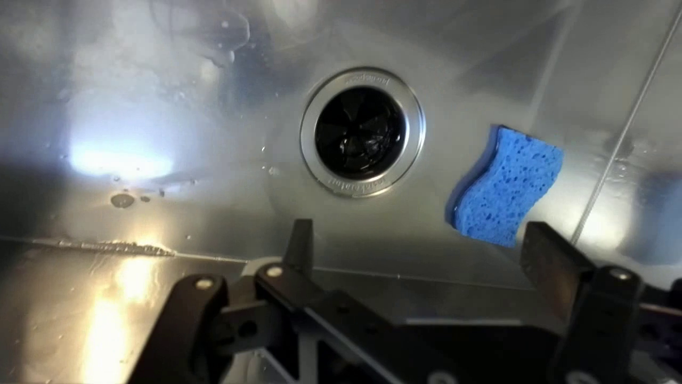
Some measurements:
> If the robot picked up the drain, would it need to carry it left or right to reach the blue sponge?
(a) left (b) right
b
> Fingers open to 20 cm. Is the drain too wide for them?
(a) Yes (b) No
b
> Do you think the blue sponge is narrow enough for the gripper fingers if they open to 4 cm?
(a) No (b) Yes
a
